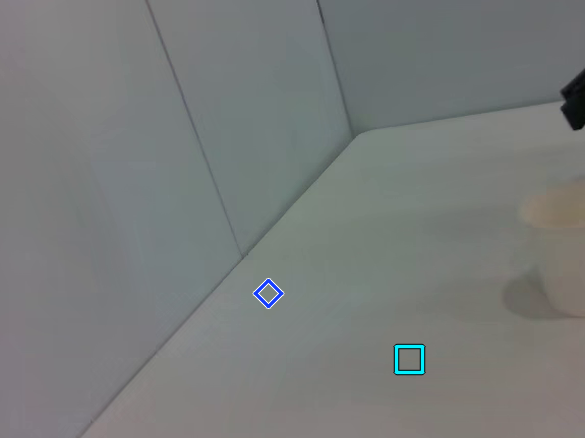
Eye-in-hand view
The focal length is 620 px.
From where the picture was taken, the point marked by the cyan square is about 0.46 m away.
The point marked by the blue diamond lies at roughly 0.61 m from the camera.
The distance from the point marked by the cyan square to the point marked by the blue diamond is 0.19 m.
